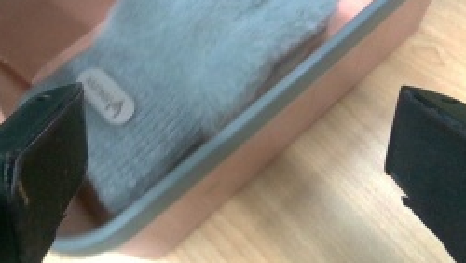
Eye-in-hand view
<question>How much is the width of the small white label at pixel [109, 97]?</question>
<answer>I'd estimate 0.6 inches.</answer>
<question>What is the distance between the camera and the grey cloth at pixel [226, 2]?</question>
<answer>8.7 inches from the camera.</answer>
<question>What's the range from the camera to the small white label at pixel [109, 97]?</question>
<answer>That's 7.9 inches.</answer>
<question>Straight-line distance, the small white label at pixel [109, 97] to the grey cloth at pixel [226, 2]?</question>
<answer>Roughly 3.2 inches.</answer>
